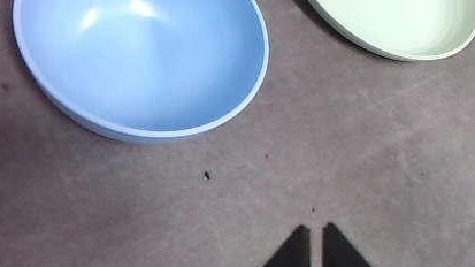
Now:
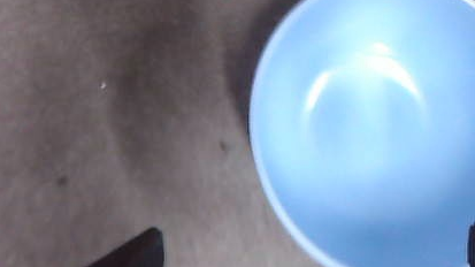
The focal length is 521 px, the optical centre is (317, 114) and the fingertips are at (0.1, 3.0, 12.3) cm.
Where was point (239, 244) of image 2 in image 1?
[30, 163]
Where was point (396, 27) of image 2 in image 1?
out of view
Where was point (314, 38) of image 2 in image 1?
out of view
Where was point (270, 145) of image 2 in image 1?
[41, 52]
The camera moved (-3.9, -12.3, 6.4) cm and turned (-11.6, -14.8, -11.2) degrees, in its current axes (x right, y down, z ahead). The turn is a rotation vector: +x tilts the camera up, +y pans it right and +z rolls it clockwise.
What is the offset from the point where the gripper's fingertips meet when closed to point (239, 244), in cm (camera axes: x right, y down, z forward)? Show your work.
In image 1: (30, 163)
Lens distortion: small
Without the rotation = (30, 163) rotated by (11.6, 14.8, 11.2) degrees = (190, 18)
Shift in y = 18 − 244 = -226 px
Pixels from centre = 18 − 114 = -96 px
Depth = (focal length × move down − pixels from centre × move ahead) / shift = (521 × (-12.3) − (-96) × 6.4) / (-226) = (-6408.3 − (-614.4)) / (-226) = -5793.9 / (-226) = 25.6 cm
Right of the camera = (x − centre x) × depth / focal length = (239 − 317) × 25.6 / 521 = -3.8 cm
Down from the camera = (y − centre y) × depth / focal length = (244 − 114) × 25.6 / 521 = 6.4 cm
From the fingertips = (right, down, depth) − fingertips = (-3.8, 6.4, 25.6) − (0.1, 3.0, 12.3) = (-3.9, 3.4, 13.3) cm
Between the fingers? no
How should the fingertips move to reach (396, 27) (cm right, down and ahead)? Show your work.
In image 1: out of view, so can't triangulate
Depth ≈ 26.7 cm
Right of the camera = (x − centre x) × depth / focal length = (396 − 317) × 26.7 / 521 = 4.0 cm
Down from the camera = (y − centre y) × depth / focal length = (27 − 114) × 26.7 / 521 = -4.5 cm
From the fingertips = (right, down, depth) − fingertips = (4.0, -4.5, 26.7) − (0.1, 3.0, 12.3) = (3.9, -7.5, 14.4) cm
Between the fingers? no
